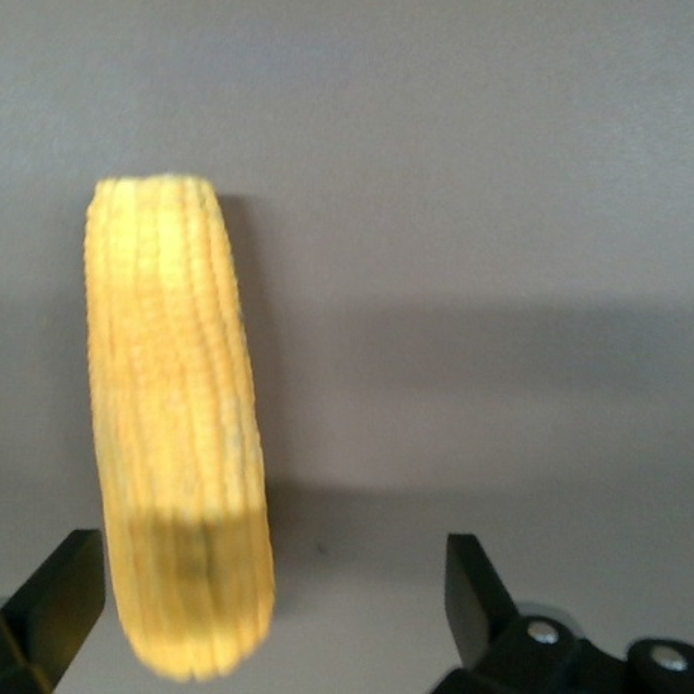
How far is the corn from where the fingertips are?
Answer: 0.053m
